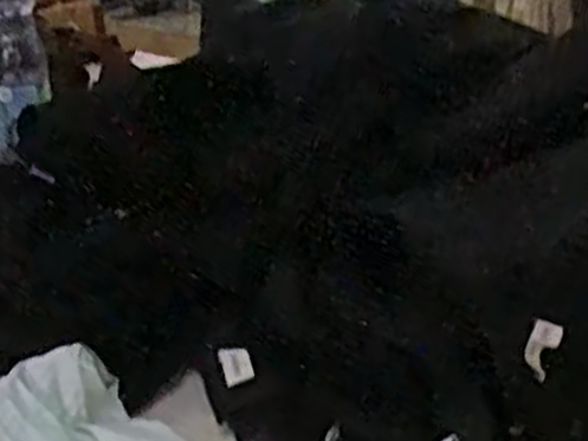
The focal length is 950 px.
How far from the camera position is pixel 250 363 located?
70.0 cm

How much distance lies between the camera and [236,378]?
0.693m

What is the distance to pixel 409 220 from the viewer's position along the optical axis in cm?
68.6

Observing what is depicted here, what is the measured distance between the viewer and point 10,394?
25.01 inches

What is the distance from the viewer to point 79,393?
63.0 centimetres

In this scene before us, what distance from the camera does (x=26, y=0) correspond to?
106.9 cm
